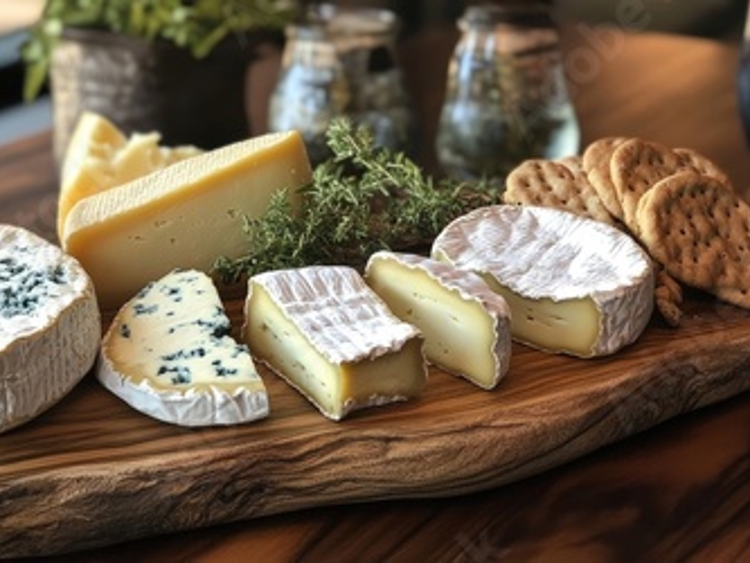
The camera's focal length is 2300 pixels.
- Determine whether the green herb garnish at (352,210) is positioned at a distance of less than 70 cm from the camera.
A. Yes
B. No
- B. No
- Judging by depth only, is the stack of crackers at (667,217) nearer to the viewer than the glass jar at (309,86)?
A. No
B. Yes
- B. Yes
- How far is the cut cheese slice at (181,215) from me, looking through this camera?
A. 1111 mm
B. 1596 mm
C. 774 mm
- A. 1111 mm
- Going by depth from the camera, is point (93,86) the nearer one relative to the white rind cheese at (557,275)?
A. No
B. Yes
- A. No
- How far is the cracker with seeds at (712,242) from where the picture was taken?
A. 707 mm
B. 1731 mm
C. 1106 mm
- C. 1106 mm
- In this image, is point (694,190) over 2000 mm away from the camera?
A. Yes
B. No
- B. No
